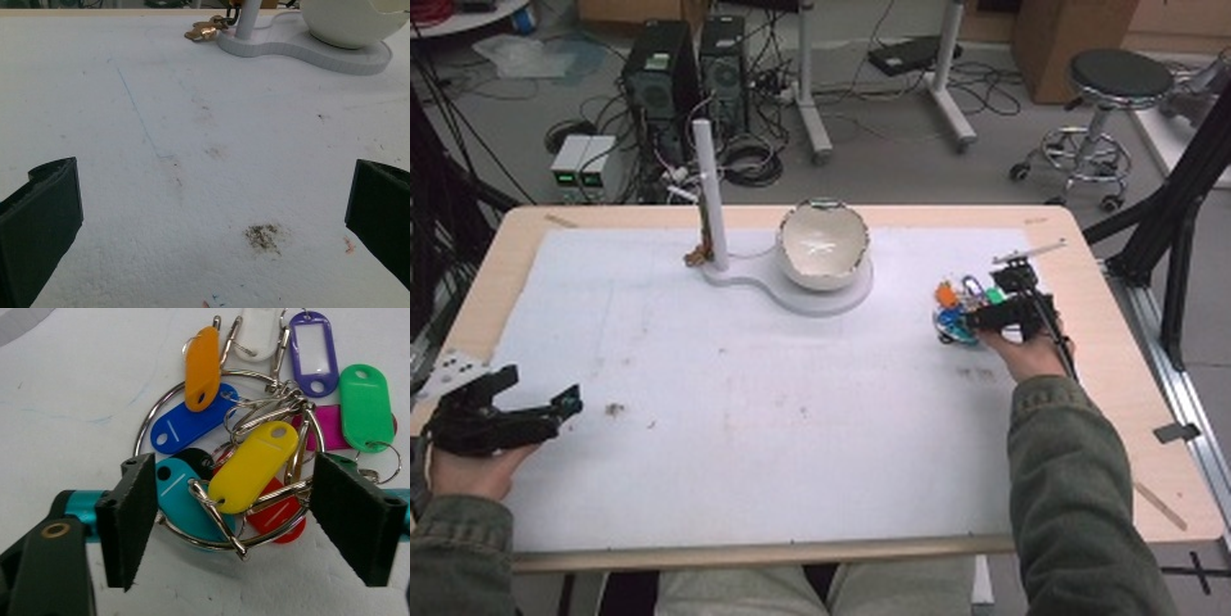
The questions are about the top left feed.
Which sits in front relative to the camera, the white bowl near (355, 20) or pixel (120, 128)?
pixel (120, 128)
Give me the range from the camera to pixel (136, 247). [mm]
approximately 154 millimetres
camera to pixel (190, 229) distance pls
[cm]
approximately 16.8 centimetres
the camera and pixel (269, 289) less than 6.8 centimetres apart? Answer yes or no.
no
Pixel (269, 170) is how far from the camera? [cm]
approximately 21.6 centimetres
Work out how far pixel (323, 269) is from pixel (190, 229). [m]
approximately 0.082 metres
